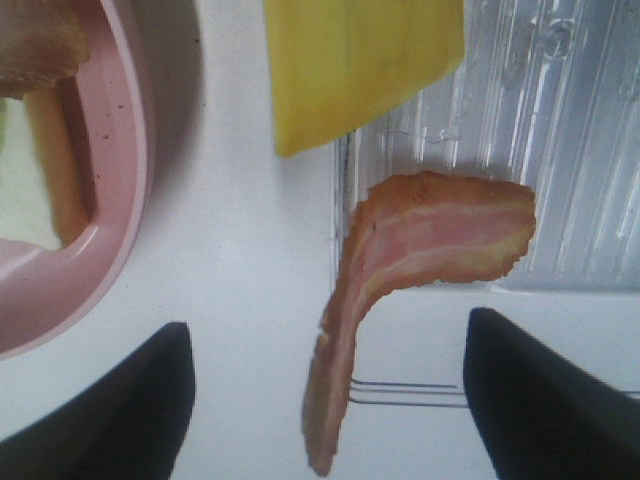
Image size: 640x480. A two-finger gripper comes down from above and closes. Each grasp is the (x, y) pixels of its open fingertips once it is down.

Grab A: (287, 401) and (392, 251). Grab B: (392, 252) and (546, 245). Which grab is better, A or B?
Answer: A

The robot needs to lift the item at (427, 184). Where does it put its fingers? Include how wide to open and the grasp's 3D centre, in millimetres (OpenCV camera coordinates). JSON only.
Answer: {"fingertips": [[325, 306], [555, 214]], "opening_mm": 90, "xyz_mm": [42, 16, 186]}

